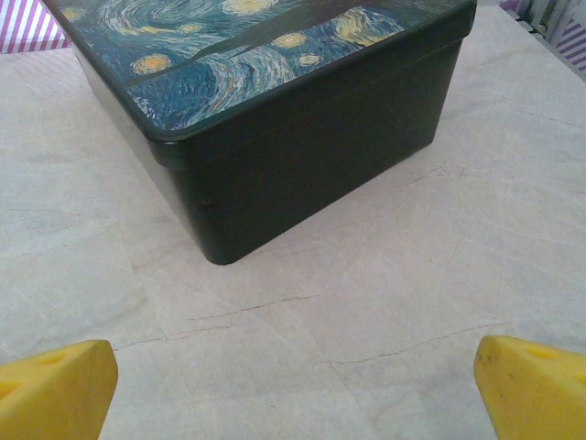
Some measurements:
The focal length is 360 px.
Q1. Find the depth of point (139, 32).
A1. Approximately 0.178 m.

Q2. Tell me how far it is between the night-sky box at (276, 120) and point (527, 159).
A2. roughly 0.176 m

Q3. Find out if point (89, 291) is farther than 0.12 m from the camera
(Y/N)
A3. Y

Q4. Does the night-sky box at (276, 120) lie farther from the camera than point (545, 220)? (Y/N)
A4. N

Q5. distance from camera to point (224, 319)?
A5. About 0.171 m from the camera.

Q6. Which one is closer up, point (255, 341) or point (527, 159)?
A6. That's point (255, 341).

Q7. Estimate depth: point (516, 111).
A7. About 0.258 m.

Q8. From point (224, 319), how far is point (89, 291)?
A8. About 0.075 m, straight-line.

